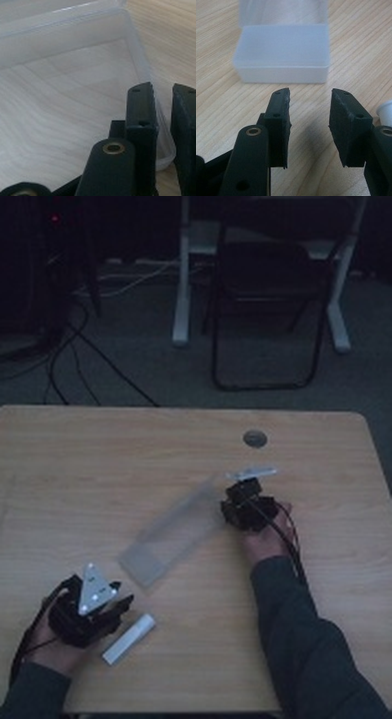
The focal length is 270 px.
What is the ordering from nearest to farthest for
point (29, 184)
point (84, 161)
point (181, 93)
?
point (29, 184) → point (181, 93) → point (84, 161)

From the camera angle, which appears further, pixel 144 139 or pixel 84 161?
pixel 84 161

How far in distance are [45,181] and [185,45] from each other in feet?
0.297

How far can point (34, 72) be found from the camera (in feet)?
0.452

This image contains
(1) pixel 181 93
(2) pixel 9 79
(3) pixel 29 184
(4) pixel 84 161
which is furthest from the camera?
(2) pixel 9 79

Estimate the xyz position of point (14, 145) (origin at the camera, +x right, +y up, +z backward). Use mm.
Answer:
(-36, -21, -124)

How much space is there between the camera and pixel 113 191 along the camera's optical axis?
0.187 ft

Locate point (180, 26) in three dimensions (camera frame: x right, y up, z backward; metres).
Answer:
(0.043, 0.038, -0.137)

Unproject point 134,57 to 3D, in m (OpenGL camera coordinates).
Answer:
(0.017, 0.019, -0.124)

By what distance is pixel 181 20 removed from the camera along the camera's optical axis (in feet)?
0.454

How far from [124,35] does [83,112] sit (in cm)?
4.1

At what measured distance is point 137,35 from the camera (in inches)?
5.18

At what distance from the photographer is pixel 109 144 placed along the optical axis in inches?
2.86

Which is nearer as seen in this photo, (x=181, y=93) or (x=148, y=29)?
(x=181, y=93)

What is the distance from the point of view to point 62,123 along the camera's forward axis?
0.125 m

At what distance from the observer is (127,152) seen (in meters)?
0.069

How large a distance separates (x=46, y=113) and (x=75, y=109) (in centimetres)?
1.3

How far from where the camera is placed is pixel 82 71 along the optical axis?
134 millimetres

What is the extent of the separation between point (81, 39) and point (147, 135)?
70mm

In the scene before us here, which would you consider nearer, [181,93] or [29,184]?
[29,184]

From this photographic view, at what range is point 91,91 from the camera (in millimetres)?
129

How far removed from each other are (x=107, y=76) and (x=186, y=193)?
6.6 cm

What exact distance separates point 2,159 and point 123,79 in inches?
2.43
